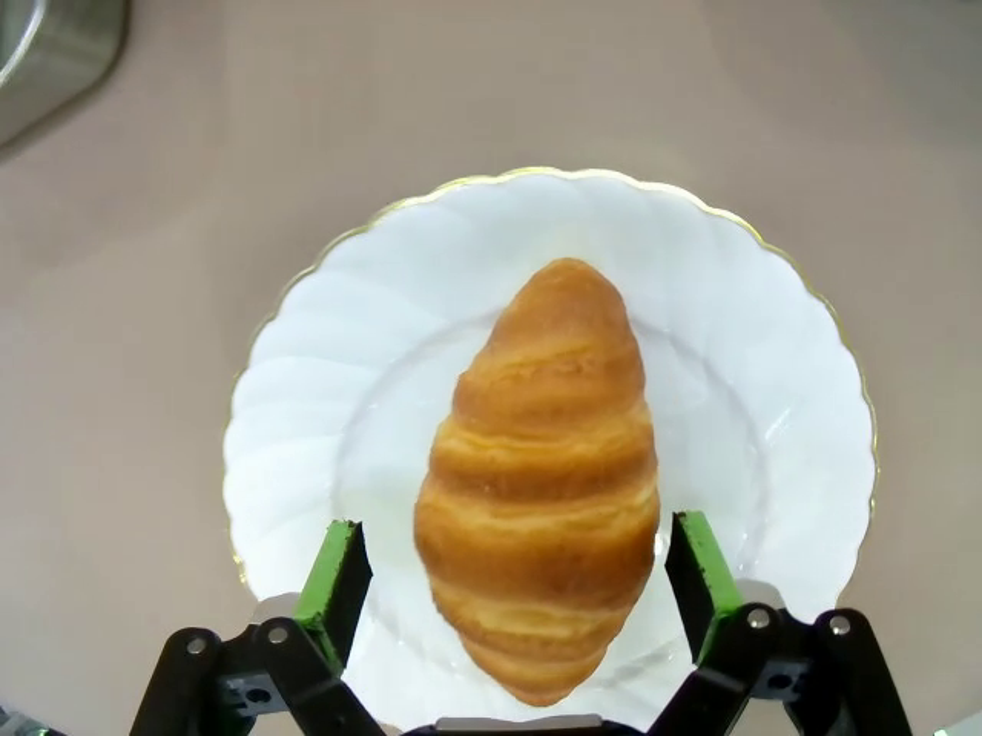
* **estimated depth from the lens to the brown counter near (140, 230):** 17.2 centimetres
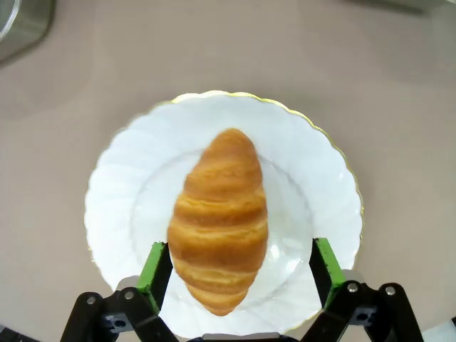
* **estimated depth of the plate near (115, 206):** 18.8 centimetres
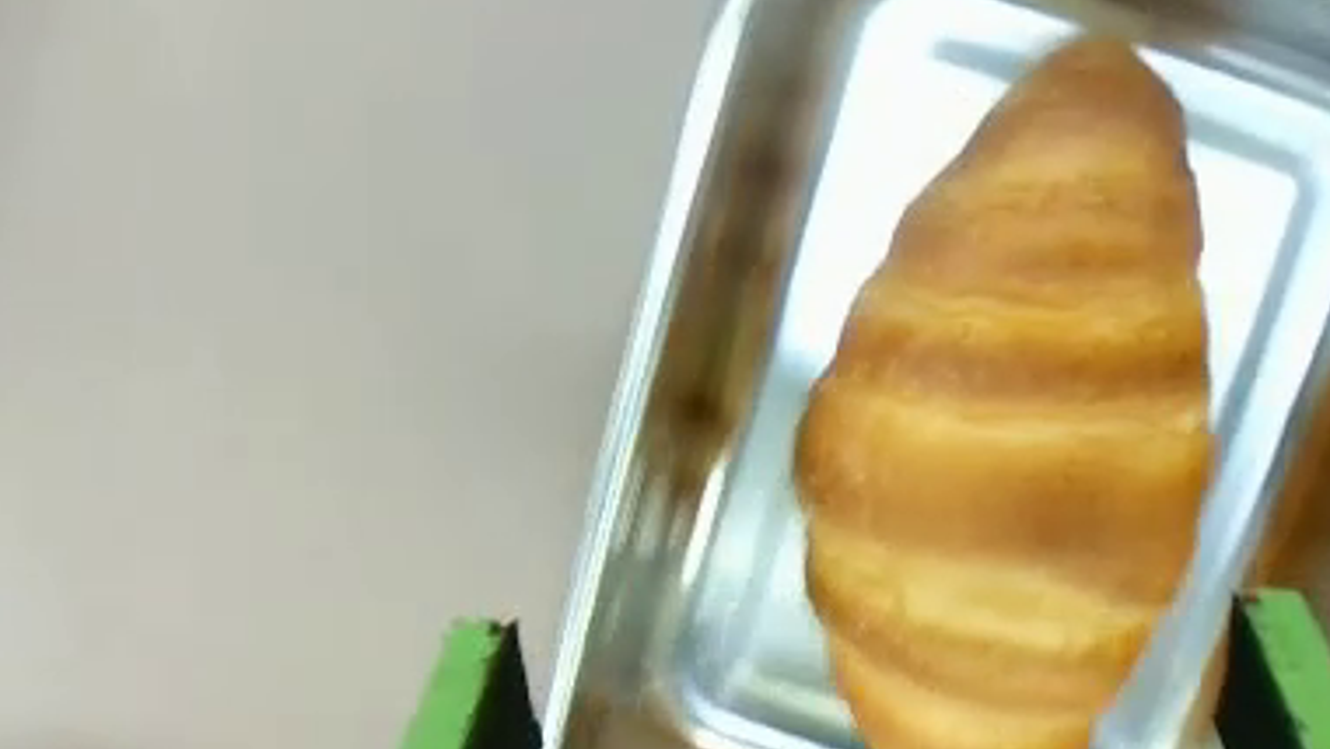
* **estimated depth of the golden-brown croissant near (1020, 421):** 18.6 centimetres
